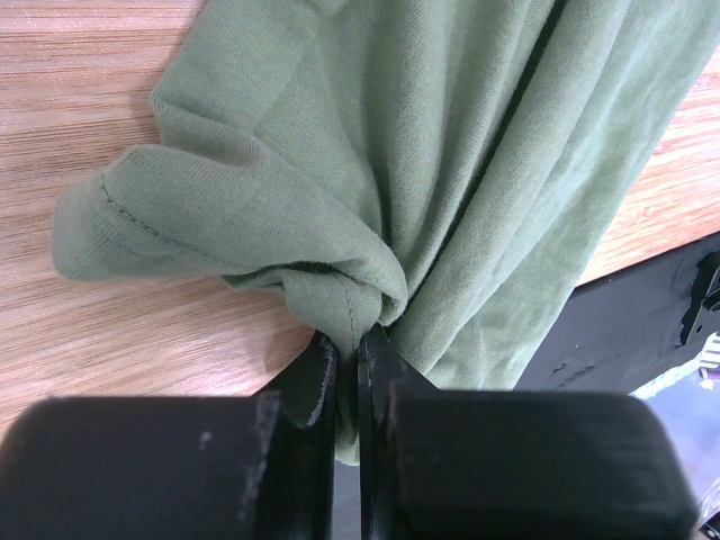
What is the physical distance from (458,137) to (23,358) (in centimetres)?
13.7

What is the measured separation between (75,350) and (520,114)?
0.504 ft

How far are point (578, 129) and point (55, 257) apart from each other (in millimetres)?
172

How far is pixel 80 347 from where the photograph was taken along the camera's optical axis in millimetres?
115

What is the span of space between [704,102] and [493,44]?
14.5 centimetres

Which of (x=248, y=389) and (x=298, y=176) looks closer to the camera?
(x=298, y=176)

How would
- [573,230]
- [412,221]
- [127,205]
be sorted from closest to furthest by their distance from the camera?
[127,205], [412,221], [573,230]

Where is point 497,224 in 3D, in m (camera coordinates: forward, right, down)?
(0.157, 0.049, -0.017)

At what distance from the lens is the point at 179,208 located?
101 millimetres

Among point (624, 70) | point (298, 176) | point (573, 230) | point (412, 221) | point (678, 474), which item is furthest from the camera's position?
point (573, 230)

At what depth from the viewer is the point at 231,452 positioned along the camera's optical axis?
0.102ft

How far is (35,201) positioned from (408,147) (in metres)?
0.09

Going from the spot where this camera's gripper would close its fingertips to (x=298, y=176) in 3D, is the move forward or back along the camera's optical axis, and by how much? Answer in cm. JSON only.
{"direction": "back", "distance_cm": 3.1}

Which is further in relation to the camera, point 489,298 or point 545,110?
point 489,298

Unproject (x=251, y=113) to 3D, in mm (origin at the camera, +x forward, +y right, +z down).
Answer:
(110, -27, -40)

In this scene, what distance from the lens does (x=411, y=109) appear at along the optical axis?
0.402 feet

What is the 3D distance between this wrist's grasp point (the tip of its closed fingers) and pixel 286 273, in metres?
0.04

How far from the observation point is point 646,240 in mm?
236

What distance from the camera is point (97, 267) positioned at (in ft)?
0.34

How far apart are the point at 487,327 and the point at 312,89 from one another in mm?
120

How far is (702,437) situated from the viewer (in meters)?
0.45

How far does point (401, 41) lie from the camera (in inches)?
4.50

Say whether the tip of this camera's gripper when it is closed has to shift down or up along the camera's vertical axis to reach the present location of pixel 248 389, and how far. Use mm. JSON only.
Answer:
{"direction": "down", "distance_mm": 21}

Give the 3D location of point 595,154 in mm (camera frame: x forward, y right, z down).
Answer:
(175, 94, -47)

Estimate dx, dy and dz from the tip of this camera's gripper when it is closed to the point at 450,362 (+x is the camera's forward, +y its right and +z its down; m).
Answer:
(0.033, 0.040, 0.019)

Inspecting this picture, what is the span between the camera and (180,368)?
132 millimetres

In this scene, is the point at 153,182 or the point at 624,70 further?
the point at 624,70
